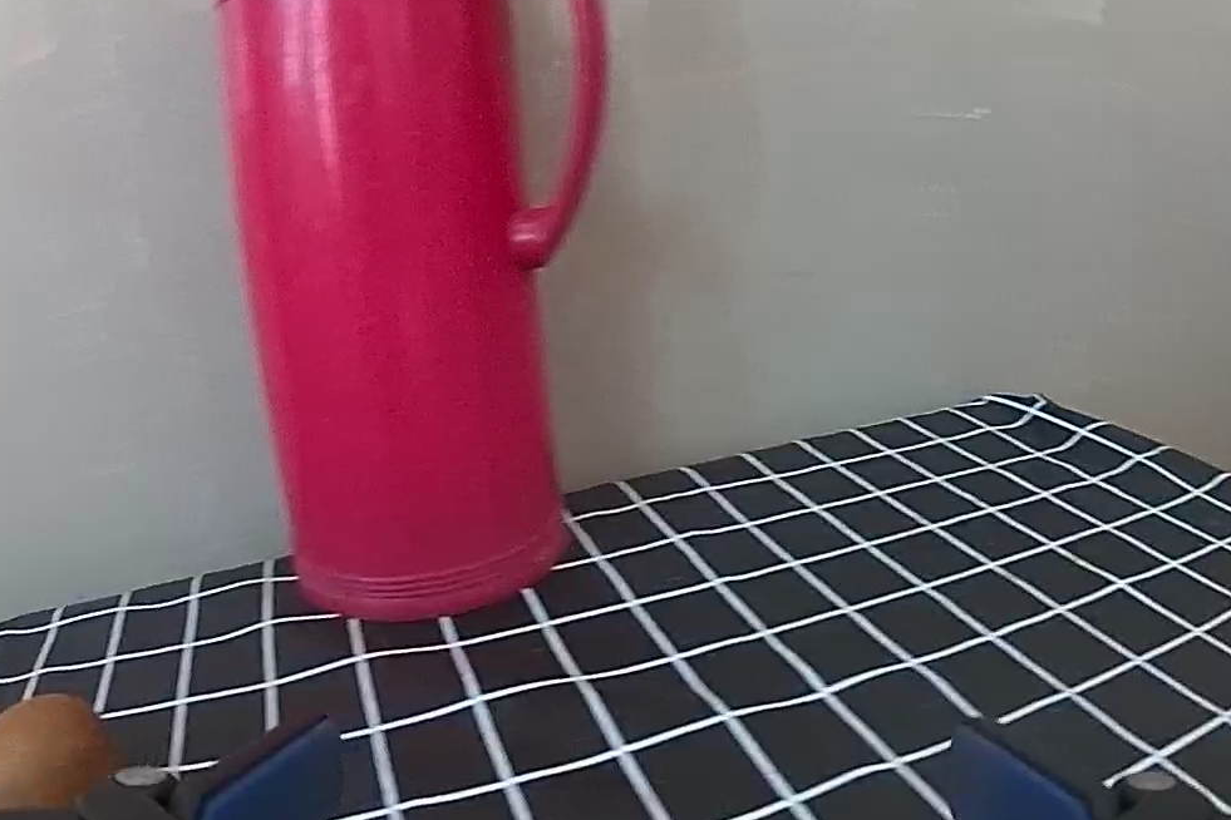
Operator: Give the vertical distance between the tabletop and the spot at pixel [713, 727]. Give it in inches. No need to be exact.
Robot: ~0 in
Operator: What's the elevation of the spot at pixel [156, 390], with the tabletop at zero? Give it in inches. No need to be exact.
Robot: ~4 in
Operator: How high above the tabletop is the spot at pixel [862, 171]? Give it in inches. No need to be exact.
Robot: ~6 in
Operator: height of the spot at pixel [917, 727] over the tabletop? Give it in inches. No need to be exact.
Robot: ~0 in
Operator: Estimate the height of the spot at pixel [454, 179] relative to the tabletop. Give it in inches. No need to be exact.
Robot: ~7 in
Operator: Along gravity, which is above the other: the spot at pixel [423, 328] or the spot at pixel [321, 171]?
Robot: the spot at pixel [321, 171]
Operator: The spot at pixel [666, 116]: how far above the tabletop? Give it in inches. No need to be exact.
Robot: ~8 in
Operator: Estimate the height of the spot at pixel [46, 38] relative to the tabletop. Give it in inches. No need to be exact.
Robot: ~11 in
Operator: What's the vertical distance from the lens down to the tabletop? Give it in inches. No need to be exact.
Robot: ~8 in
